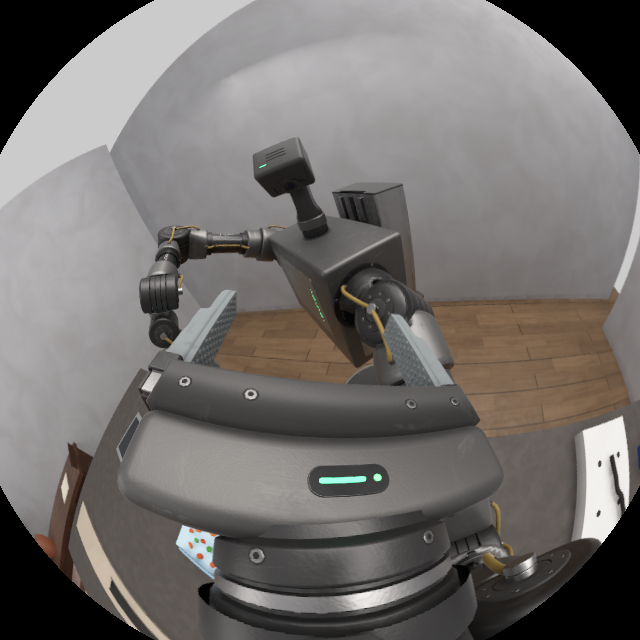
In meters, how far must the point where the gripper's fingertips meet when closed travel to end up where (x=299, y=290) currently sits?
0.44

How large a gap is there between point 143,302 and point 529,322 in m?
2.25

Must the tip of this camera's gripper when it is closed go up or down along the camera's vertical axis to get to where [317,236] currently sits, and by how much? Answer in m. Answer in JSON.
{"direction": "up", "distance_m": 0.177}

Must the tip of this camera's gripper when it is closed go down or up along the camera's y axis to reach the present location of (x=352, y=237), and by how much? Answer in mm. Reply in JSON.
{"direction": "up", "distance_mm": 154}

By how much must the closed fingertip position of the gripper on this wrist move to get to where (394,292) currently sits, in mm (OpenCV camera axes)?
(104, -33, 127)

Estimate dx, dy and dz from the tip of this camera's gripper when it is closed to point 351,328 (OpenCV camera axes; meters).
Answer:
(0.065, 0.020, 0.262)

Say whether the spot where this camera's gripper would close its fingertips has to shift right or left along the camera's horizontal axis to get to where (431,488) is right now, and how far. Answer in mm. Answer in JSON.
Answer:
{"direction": "right", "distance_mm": 31}

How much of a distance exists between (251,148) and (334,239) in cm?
145.1

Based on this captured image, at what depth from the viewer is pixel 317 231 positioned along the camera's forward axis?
17.29 inches

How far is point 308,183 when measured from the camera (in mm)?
334

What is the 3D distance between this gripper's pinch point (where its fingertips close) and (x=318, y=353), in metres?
1.66

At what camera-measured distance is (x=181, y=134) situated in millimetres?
1108

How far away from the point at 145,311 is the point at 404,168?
149.3 cm

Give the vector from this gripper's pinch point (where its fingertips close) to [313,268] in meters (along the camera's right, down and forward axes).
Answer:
(-0.007, -0.081, 0.200)

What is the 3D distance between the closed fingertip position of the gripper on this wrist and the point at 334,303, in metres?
0.21

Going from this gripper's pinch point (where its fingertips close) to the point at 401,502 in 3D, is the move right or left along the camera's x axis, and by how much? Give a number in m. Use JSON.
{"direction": "right", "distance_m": 0.022}

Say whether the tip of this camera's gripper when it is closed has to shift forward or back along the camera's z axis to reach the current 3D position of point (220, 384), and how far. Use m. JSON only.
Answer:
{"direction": "back", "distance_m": 0.096}

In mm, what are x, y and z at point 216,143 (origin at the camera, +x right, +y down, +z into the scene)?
(-819, -1397, 1177)

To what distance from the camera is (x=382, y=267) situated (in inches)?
14.62

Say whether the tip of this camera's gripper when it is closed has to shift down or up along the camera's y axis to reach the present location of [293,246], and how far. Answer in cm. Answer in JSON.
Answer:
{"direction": "up", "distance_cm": 15.7}
